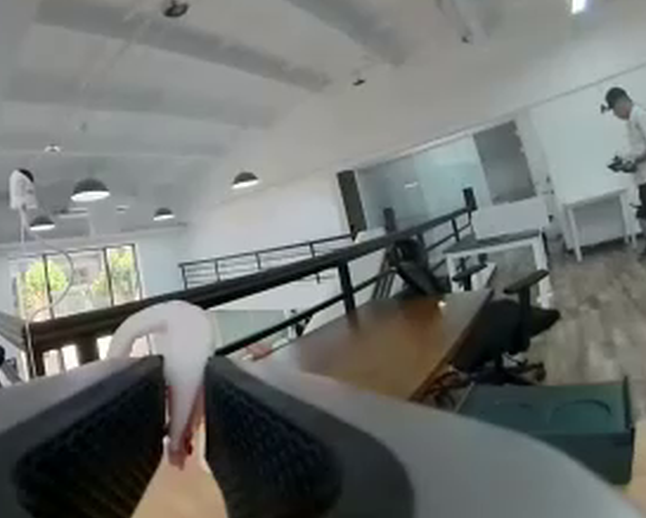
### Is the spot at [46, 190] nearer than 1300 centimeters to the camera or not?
Yep.

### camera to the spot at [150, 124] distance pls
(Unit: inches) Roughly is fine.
Approximately 211 inches.

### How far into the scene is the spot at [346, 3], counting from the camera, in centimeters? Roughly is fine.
Approximately 366 centimeters.

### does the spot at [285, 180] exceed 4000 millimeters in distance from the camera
Yep.

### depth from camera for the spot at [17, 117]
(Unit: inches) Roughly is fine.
Approximately 134 inches.

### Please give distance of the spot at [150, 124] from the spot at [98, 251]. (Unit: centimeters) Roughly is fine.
Approximately 296 centimeters.

